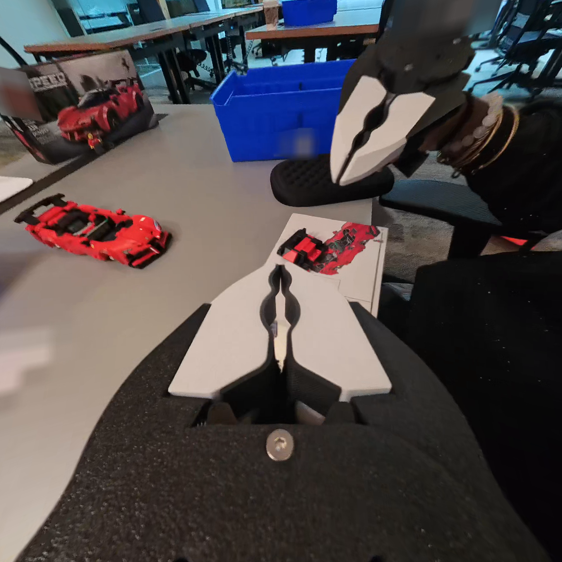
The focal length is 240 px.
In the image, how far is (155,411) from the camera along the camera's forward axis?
6.0 cm

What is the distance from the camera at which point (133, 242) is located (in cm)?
27.4

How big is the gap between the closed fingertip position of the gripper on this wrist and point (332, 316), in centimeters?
6.3

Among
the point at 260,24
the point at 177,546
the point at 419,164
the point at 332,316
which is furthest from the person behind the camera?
the point at 260,24

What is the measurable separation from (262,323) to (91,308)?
9.68 inches

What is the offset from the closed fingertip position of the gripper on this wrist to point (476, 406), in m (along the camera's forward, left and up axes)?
(0.019, -0.136, -0.095)

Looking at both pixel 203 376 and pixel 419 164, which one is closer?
pixel 203 376

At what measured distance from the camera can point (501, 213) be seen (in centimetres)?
30.8

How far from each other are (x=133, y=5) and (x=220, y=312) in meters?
6.66

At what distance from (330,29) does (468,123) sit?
159.7 centimetres

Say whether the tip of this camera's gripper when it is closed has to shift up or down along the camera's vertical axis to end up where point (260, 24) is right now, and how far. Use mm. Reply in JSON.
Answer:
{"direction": "up", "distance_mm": 4383}

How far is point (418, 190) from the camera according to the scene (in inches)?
15.85

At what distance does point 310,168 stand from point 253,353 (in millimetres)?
363

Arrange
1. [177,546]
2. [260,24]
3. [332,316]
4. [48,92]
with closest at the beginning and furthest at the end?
[177,546] → [332,316] → [48,92] → [260,24]

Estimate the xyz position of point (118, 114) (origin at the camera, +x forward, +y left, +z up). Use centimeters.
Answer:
(54.0, 37.2, 38.1)

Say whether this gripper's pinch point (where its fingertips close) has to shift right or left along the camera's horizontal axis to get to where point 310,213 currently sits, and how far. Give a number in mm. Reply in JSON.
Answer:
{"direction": "right", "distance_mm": 41}

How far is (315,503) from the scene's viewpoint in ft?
0.14

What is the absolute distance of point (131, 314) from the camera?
0.23 m

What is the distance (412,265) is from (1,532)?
4.338 feet

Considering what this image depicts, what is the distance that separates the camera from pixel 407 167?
24.4cm

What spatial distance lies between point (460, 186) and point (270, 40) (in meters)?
1.72

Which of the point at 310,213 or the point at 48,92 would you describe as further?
the point at 48,92

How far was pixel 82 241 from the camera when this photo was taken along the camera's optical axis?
0.27 m

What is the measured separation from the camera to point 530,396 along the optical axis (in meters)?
0.15

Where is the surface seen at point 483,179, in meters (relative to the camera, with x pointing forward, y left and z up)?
(0.282, -0.243, 0.121)

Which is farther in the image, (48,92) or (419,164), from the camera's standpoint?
(48,92)

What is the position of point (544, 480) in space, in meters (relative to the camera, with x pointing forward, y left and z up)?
(0.132, -0.148, -0.112)
